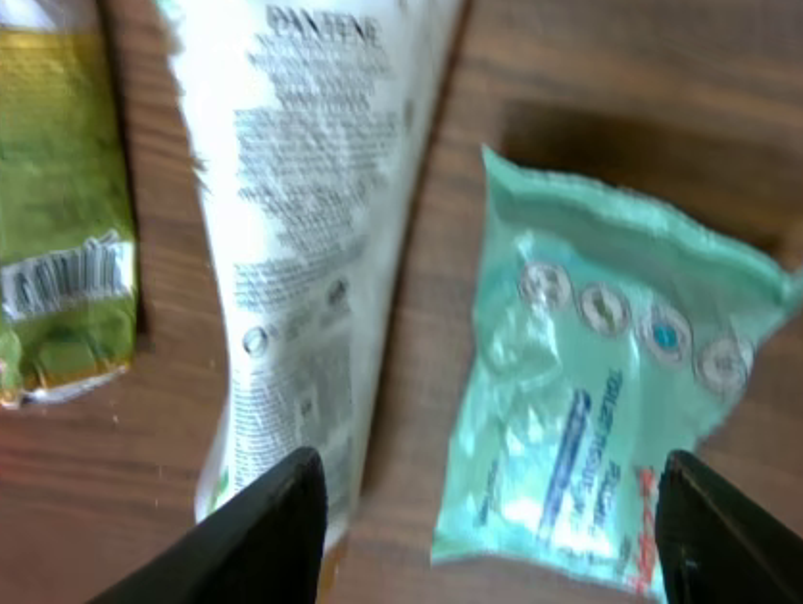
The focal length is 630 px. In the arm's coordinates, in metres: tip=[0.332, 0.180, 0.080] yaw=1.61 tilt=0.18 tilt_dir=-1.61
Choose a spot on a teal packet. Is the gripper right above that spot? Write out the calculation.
Teal packet: pixel (629, 308)
Spot straight below the gripper: (529, 315)
Offset right in the image ~ 0.021 m
Offset up in the image ~ 0.003 m
Image right, in the arm's axes = (cos(yaw), sin(yaw)) = (cos(1.61), sin(1.61)) = (-0.039, 0.999)
Image up, in the arm's axes = (-sin(yaw), cos(yaw)) = (-0.999, -0.039)
Move = offset right * image right + offset up * image up = 0.021 * (-0.039, 0.999) + 0.003 * (-0.999, -0.039) = (-0.004, 0.021) m
Goal = tip + move = (0.332, 0.180) + (-0.004, 0.021) = (0.328, 0.201) m
Length of the move = sqrt((-0.004)**2 + 0.021**2) = 0.021 m
Lined up (within 0.02 m)? 0.021 >= 0.02, so no
